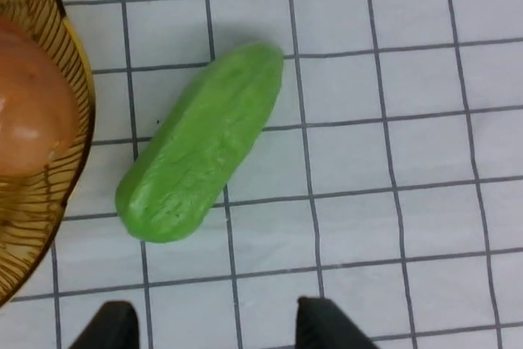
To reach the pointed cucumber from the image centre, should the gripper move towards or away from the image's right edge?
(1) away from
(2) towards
(1)
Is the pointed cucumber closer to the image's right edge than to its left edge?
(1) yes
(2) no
(2)
